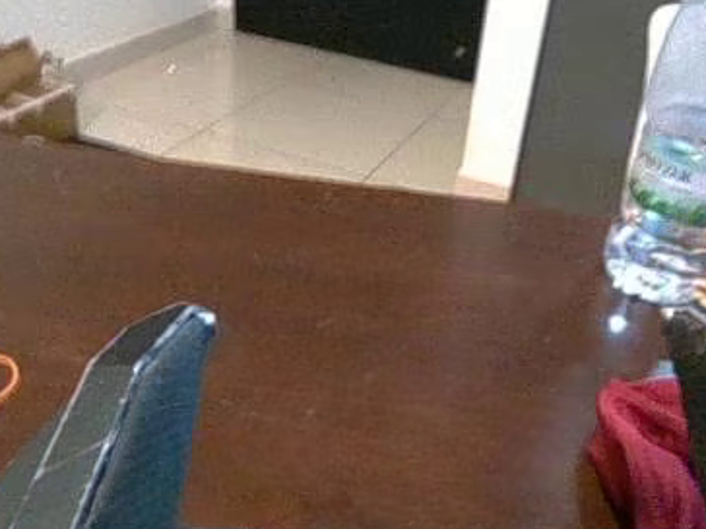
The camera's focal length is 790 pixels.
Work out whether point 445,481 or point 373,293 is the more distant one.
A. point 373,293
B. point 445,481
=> A. point 373,293
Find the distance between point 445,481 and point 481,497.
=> 1.8 centimeters.
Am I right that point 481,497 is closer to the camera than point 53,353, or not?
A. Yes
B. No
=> A. Yes
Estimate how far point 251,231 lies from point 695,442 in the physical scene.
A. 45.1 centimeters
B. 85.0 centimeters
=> A. 45.1 centimeters
